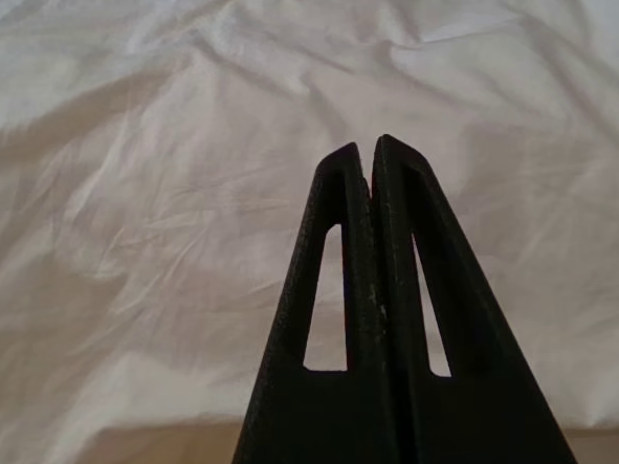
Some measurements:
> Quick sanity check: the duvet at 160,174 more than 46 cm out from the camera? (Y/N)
N
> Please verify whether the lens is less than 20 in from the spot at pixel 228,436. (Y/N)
Y
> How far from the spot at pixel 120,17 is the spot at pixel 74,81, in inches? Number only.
3
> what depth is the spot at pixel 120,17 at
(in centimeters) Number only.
42
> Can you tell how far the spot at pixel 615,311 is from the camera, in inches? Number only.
13
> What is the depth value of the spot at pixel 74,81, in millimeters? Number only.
372
